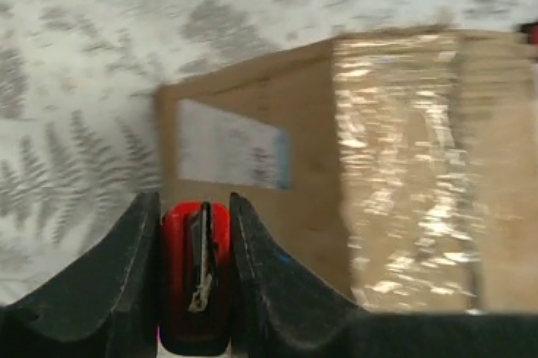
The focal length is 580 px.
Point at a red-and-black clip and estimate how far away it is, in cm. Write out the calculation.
Pixel: (198, 275)
Endpoints: (195, 355), (198, 203)
Size in pixels = √((198 − 195)² + (355 − 203)²) = 152 px
Real size ≈ 3.1 cm
Depth = focal length × real size ÷ size in pixels = 580 × 3.1 ÷ 152 = 11.8 cm
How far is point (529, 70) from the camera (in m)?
0.251
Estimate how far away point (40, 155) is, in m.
0.376
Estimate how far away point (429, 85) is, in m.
0.222
